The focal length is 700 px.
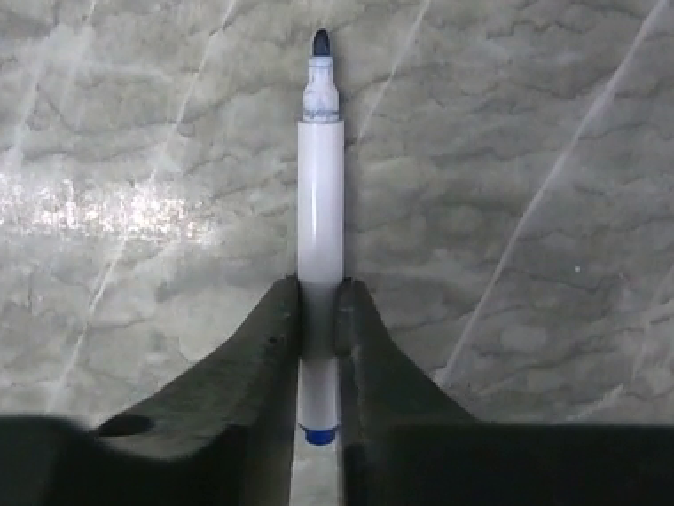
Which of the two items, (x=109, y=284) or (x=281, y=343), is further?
(x=109, y=284)

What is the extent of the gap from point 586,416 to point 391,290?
5.5cm

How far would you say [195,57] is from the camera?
0.446ft

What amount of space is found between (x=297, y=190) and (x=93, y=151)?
0.043m

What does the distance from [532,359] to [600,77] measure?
63mm

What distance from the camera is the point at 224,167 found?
0.470ft

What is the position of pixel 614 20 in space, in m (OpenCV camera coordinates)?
(0.054, -0.045, 0.132)

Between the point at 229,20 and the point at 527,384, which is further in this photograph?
the point at 527,384

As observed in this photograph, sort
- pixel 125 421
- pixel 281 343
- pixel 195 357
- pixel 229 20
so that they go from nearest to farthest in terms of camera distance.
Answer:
pixel 125 421 < pixel 281 343 < pixel 229 20 < pixel 195 357

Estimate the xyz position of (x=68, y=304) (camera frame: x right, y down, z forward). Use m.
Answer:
(-0.059, 0.011, 0.154)

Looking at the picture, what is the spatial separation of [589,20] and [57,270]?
0.399 feet

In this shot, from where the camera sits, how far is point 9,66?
137mm

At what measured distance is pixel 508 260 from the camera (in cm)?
14.9

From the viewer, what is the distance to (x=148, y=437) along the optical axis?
0.069 metres

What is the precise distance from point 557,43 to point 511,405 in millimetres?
80

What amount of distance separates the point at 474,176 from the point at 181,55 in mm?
64

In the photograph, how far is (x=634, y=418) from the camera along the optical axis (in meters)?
0.161

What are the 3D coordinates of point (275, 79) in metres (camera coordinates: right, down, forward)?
(-0.012, -0.035, 0.137)

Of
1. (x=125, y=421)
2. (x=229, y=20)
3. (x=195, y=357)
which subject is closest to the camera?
(x=125, y=421)

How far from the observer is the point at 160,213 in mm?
147

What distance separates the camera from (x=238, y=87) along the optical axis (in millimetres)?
138

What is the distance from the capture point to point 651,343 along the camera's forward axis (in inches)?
6.08

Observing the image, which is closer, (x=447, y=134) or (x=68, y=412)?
(x=447, y=134)
